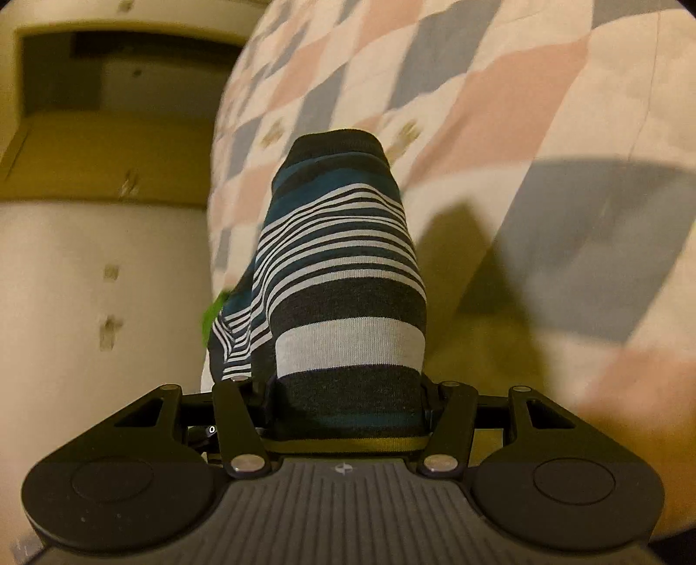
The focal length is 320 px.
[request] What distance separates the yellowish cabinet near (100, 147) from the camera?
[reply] I'd say 60.7 in.
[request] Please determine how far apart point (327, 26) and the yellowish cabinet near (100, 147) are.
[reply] Just about 78.4 in.
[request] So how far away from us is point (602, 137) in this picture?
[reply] 5.4 in.
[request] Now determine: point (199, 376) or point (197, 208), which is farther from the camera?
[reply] Farther: point (197, 208)
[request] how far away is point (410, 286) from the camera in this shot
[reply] The camera is 4.2 in from point (410, 286).
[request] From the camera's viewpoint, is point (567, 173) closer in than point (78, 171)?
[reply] Yes
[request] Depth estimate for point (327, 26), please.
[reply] The depth is 17.4 in.
